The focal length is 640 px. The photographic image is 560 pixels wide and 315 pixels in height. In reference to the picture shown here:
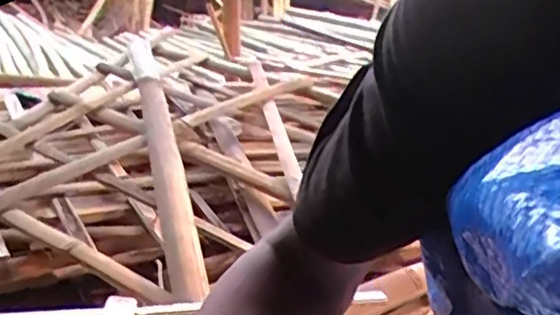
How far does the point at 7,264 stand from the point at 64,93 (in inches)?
13.11

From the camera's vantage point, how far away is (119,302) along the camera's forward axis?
22.83 inches

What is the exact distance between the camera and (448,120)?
0.301 metres

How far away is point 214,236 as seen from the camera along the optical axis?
0.737 m

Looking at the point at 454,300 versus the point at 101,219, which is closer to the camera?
the point at 454,300

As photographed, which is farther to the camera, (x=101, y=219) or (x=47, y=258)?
(x=101, y=219)

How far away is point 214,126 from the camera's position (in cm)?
90.2

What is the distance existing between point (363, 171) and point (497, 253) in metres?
0.100

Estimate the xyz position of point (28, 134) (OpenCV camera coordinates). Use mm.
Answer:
(-326, -30, 820)

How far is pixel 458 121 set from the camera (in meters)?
0.302

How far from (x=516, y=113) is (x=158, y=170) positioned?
1.710ft

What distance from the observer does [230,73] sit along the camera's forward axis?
1.518 m

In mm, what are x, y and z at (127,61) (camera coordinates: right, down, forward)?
(-252, -159, 1050)

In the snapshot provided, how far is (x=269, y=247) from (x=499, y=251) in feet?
0.584

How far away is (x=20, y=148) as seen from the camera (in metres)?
0.829

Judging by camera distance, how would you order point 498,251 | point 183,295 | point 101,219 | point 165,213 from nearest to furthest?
point 498,251 < point 183,295 < point 165,213 < point 101,219

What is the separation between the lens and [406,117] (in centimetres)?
29.6

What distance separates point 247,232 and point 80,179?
0.709 ft

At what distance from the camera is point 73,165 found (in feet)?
2.488

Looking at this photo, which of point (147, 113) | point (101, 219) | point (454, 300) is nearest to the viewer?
point (454, 300)

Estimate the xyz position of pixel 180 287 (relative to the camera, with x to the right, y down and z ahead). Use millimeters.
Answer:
(-95, 125, 610)

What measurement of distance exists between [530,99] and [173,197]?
1.505 ft

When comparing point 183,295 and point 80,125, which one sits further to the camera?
point 80,125
